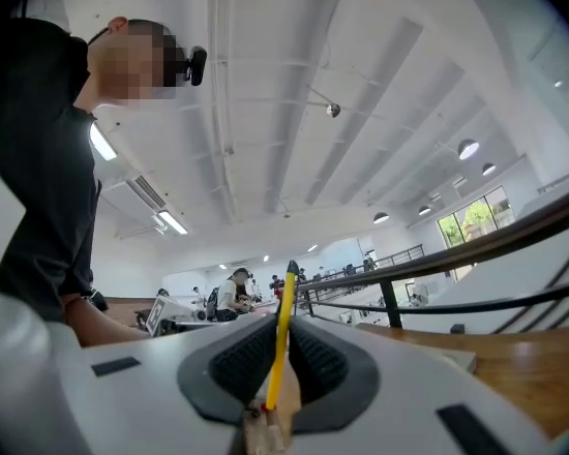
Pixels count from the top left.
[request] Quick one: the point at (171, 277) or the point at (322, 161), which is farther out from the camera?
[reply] the point at (171, 277)
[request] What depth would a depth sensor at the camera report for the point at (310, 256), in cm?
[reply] about 542 cm
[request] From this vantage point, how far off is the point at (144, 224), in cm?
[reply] about 290 cm
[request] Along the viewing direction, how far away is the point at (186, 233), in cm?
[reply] about 385 cm
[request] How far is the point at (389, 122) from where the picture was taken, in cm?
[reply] about 290 cm
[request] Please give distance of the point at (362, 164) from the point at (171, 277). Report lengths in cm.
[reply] about 724 cm
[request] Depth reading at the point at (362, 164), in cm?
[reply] about 422 cm
